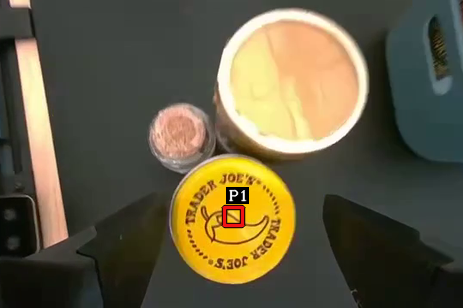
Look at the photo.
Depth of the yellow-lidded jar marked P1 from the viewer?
0.104 meters
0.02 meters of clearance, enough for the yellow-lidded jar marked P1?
no
